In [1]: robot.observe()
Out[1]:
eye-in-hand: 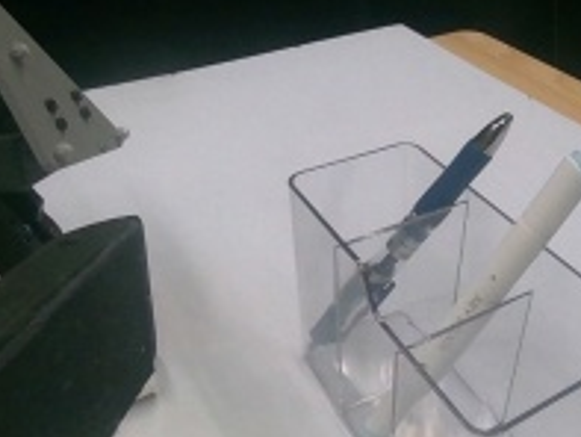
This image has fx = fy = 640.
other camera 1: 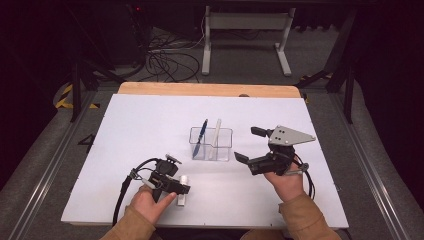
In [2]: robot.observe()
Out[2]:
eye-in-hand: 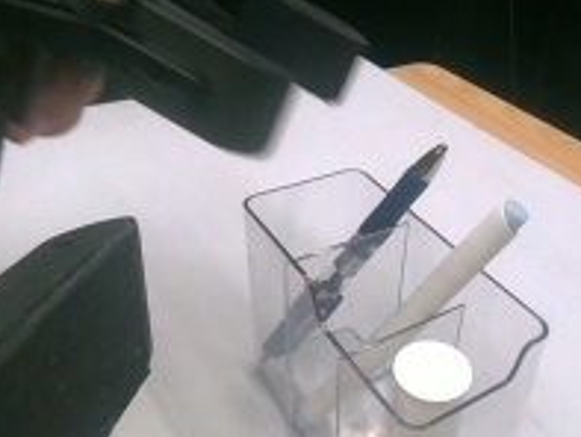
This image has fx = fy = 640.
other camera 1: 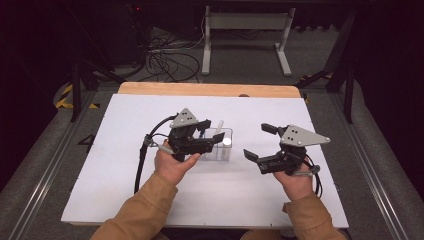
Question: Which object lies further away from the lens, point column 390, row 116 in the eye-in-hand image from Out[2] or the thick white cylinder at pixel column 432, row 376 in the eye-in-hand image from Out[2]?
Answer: point column 390, row 116 in the eye-in-hand image from Out[2]

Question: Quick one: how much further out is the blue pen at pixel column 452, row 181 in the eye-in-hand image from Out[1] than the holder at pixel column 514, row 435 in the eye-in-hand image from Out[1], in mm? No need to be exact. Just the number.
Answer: 64

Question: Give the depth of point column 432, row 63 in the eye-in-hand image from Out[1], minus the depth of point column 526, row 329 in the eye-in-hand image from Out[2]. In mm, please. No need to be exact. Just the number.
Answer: 369

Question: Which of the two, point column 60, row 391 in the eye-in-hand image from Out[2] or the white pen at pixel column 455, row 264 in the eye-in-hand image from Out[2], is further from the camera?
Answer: white pen at pixel column 455, row 264 in the eye-in-hand image from Out[2]

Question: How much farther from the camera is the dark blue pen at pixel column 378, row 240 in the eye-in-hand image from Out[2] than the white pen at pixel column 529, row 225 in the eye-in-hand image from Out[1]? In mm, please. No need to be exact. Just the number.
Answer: 66

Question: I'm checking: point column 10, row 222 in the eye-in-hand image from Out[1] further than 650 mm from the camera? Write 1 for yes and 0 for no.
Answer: 0

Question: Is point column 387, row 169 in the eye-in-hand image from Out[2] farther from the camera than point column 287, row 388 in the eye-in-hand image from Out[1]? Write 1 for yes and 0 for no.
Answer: 1

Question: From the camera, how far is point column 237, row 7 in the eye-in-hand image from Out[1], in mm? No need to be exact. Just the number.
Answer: 1062

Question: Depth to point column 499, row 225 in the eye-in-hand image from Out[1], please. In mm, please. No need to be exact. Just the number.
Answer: 232

